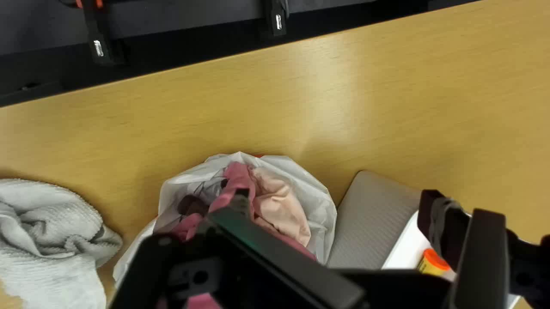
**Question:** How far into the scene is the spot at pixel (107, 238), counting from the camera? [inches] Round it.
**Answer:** 18 inches, roughly.

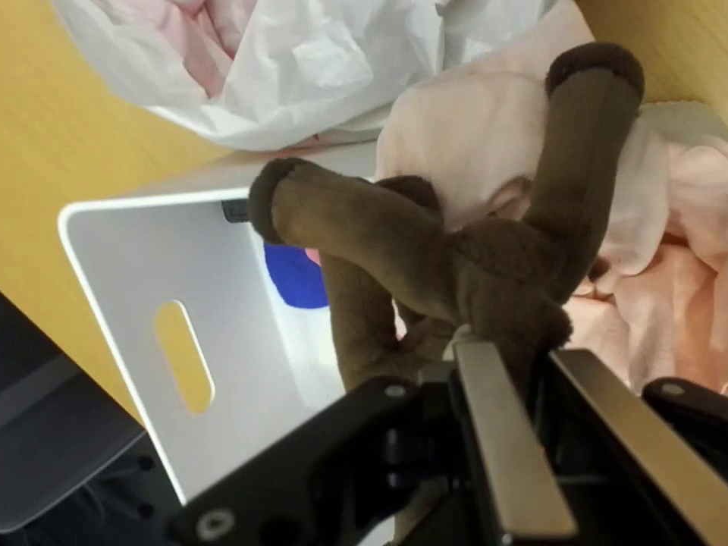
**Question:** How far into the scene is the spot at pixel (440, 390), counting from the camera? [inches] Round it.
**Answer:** 5 inches, roughly.

